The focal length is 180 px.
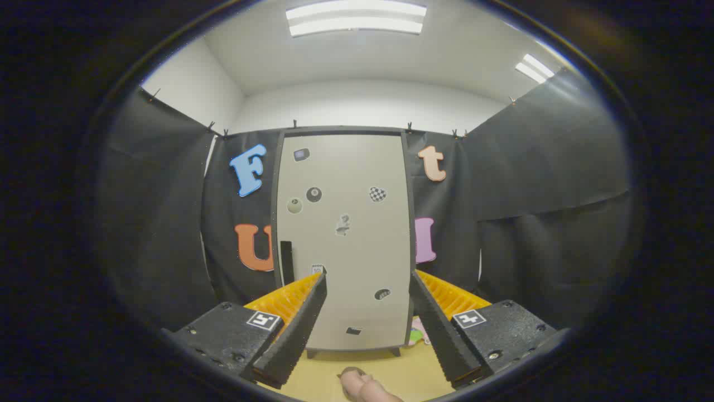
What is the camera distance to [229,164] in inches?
36.61

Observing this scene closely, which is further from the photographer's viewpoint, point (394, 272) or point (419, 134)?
point (419, 134)

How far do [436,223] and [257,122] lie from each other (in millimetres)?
1851

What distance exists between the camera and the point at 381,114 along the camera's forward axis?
55.63 inches

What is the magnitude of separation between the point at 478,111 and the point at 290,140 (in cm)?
208.3

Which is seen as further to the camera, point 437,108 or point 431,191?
point 437,108

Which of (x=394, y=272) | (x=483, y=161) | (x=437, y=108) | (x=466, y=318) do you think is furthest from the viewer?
(x=437, y=108)

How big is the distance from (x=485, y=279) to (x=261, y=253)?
1.29m

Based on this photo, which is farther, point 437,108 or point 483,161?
point 437,108

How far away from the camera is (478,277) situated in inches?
35.71

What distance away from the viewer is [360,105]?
1437mm

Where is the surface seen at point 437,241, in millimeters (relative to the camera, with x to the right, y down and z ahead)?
(420, 215, 959)

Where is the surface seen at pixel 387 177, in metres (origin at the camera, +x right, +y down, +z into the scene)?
(0.064, -0.092, 0.465)

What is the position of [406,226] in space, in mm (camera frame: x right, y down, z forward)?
(109, 52, 445)

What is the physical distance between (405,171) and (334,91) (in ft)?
5.39

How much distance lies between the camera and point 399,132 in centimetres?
48.6

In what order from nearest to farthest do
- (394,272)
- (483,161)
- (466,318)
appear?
(466,318) → (394,272) → (483,161)

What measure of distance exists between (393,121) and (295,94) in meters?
1.10

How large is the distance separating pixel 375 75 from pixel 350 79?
0.28m

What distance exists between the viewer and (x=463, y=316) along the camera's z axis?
0.07 metres

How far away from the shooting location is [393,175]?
0.47 m

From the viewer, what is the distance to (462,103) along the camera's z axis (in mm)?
1467

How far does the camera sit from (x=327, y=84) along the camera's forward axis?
1496mm
